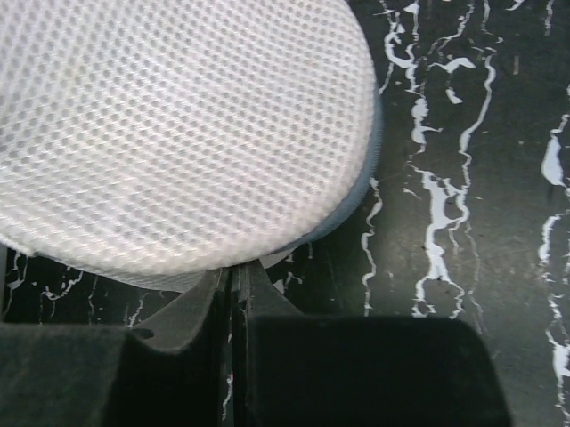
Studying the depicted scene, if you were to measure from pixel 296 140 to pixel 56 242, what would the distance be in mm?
85

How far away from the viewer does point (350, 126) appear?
141mm

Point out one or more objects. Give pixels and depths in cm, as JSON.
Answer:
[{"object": "bag", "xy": [152, 133], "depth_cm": 13.1}]

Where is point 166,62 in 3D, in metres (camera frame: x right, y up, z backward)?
(-0.044, 0.055, -0.138)

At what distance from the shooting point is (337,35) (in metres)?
0.15

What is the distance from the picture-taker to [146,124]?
13.3 centimetres

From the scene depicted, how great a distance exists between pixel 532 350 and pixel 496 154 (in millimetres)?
105

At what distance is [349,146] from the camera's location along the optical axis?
0.455 feet

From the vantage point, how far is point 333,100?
0.14 metres

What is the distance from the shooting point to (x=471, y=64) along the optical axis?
9.33 inches

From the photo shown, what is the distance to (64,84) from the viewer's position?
0.13 meters

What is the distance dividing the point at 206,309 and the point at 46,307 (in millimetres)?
275

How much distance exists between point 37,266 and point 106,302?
0.08m

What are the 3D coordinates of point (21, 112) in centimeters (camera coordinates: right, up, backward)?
(-8.6, 3.3, -12.0)

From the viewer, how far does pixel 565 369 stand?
0.643 feet

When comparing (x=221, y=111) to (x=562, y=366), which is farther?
(x=562, y=366)

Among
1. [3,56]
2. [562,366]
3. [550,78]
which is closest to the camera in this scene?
[3,56]

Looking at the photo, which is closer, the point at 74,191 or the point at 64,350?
the point at 64,350
